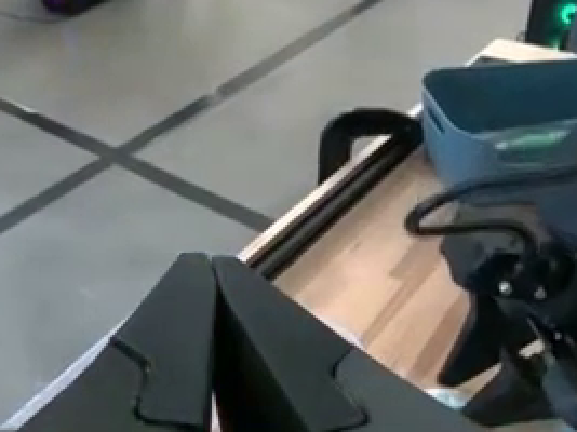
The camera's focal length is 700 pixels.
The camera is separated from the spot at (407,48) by 3.10 m.
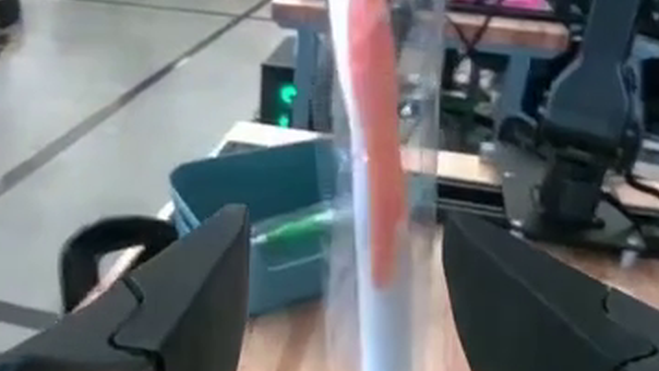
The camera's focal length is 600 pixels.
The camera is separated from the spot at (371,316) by 0.11 m.
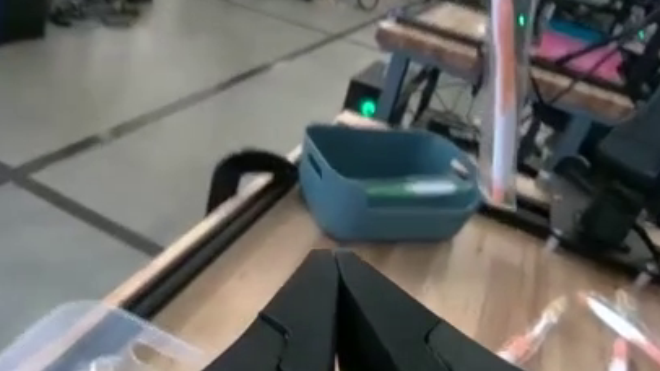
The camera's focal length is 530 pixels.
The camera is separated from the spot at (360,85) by 2.28 m.
